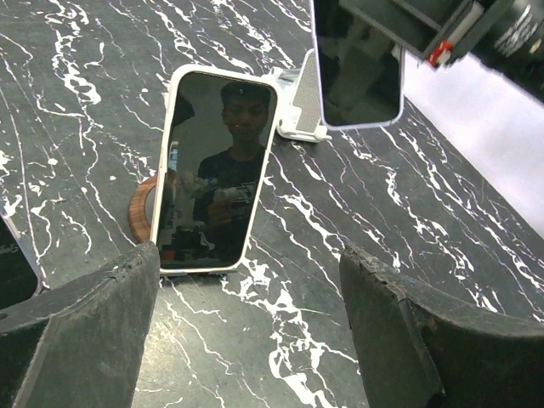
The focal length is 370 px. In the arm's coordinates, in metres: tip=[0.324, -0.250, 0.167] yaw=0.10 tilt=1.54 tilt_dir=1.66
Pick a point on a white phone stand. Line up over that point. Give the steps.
White phone stand: pixel (299, 127)
Spot straight below the gripper: (160, 353)
Gap right in the image ≈ 0.119 m
Gap up in the image ≈ 0.273 m
Image right, in the arm's axes = (cos(yaw), sin(yaw)) = (cos(0.10), sin(0.10)) = (0.995, 0.100)
Image up, in the arm's axes = (-sin(yaw), cos(yaw)) = (-0.100, 0.995)
Move = gap right * image right + gap up * image up = 0.119 * (0.995, 0.100) + 0.273 * (-0.100, 0.995) = (0.091, 0.284) m
Goal = tip + move = (0.324, -0.250) + (0.091, 0.284) = (0.415, 0.034) m
Distance to move = sqrt(0.091^2 + 0.284^2) = 0.298 m
Lined up to begin with (within 0.02 m)? 0.298 >= 0.02, so no
